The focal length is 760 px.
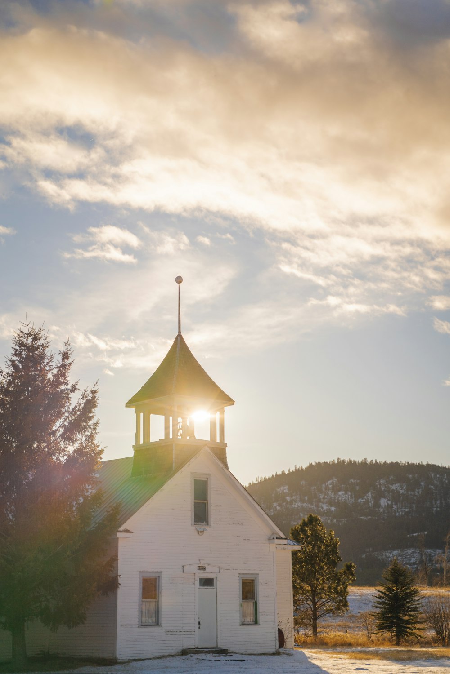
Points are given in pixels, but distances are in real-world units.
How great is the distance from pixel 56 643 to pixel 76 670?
492 cm

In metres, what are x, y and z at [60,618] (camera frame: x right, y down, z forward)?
(-4.96, 8.52, 22.92)

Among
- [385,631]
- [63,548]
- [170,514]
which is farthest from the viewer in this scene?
[385,631]

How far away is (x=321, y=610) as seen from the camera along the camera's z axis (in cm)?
6281

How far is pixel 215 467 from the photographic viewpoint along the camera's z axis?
28891 millimetres

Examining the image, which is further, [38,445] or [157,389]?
[157,389]

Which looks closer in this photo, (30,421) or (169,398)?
(30,421)

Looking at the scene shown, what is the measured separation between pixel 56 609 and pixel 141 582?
12.0 feet

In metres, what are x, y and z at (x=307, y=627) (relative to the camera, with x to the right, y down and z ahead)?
(5.69, 20.00, 52.16)

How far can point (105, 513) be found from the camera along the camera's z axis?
27938 mm

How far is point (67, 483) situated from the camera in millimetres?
23750

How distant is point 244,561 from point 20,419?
1056 centimetres

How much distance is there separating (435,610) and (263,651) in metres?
15.9

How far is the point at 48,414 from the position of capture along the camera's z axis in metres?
24.0

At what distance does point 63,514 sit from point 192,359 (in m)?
11.4

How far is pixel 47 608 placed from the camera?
22.8 meters

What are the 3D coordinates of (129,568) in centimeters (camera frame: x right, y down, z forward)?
(-323, 783, 2561)

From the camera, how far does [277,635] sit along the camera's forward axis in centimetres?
2894

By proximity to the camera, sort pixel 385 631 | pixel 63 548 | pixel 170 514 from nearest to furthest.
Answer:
pixel 63 548, pixel 170 514, pixel 385 631

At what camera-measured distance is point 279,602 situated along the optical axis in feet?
103

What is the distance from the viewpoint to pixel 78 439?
24547 mm

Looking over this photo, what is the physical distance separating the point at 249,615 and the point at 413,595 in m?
12.5

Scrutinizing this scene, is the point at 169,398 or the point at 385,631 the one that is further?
the point at 385,631
